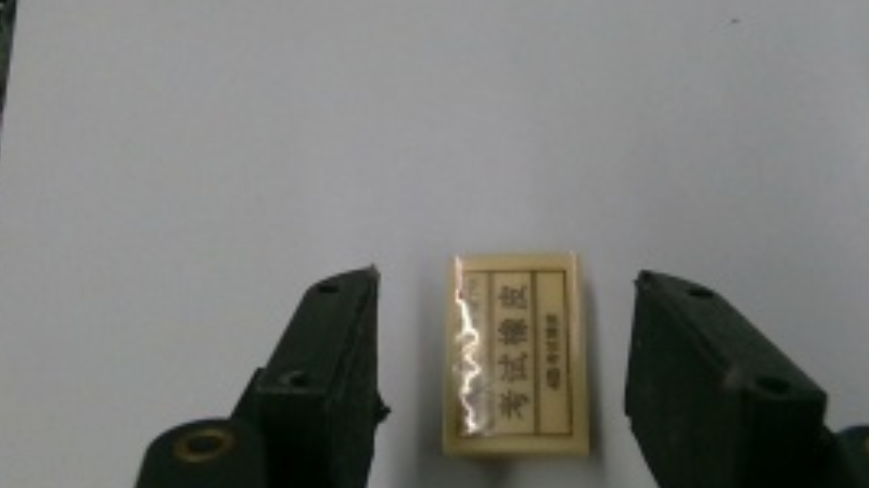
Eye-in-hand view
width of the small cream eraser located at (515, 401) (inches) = 0.9
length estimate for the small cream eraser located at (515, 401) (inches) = 1.3
